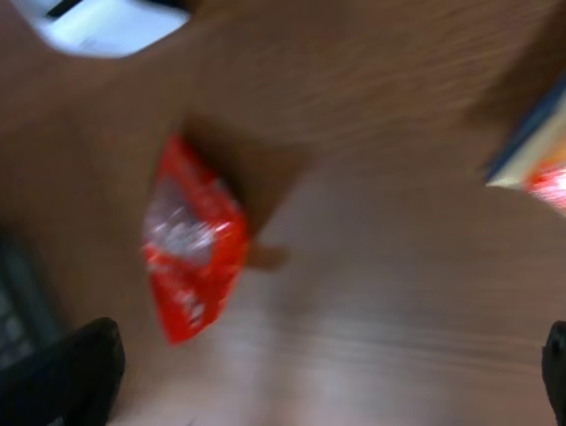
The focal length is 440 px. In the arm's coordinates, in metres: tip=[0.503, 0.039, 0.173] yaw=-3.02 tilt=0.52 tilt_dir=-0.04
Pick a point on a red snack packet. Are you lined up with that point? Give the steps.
Red snack packet: at (196, 238)
Going straight down, the gripper lands at: (490, 149)
Gap right in the image ≈ -0.199 m
Gap up in the image ≈ -0.090 m
Image right, in the arm's axes = (cos(yaw), sin(yaw)) = (cos(-3.02), sin(-3.02)) = (-0.993, -0.121)
Image up, in the arm's axes = (-sin(yaw), cos(yaw)) = (0.121, -0.993)
Move = gap right · image right + gap up · image up = -0.199 · (-0.993, -0.121) + (-0.090) · (0.121, -0.993) = (0.187, 0.113) m
Goal = tip + move = (0.503, 0.039) + (0.187, 0.113) = (0.690, 0.152) m
Distance to move = √(0.187² + 0.113²) = 0.218 m
Lined up (within 0.02 m)? 0.218 ≥ 0.02, so no
